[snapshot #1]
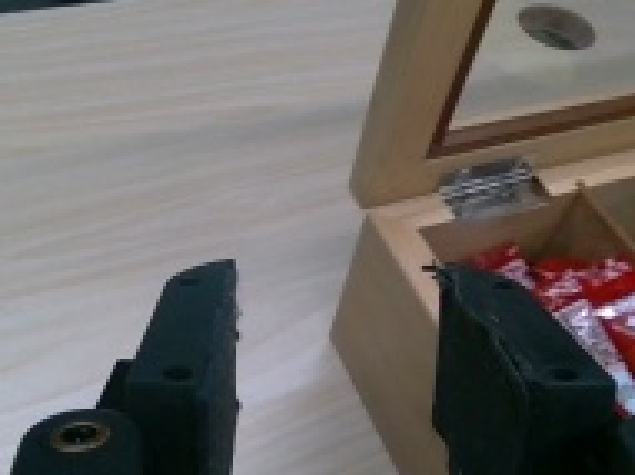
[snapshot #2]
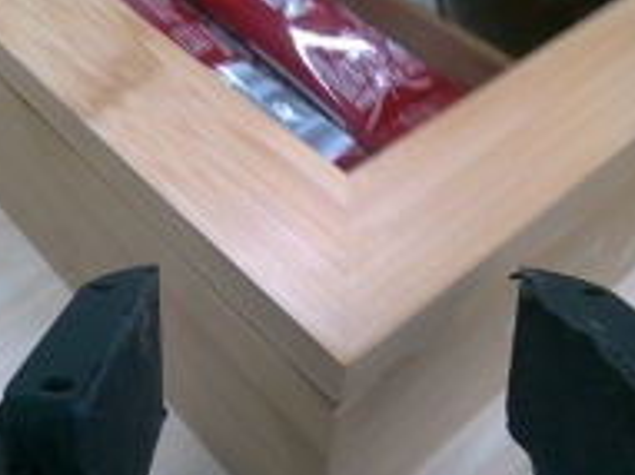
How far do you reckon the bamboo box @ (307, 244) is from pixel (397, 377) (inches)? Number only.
1.0

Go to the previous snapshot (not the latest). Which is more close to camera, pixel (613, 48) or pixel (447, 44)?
pixel (447, 44)

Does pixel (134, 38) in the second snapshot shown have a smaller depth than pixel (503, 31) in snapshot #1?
Yep.

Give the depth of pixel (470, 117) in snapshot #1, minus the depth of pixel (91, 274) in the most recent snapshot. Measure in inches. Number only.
2.8

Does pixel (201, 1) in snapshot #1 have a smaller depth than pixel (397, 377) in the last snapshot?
Nope.

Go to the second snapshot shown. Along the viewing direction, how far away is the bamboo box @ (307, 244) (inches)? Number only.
4.0

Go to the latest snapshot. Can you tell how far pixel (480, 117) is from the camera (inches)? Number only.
4.7

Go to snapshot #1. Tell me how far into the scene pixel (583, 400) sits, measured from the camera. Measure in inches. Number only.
2.9

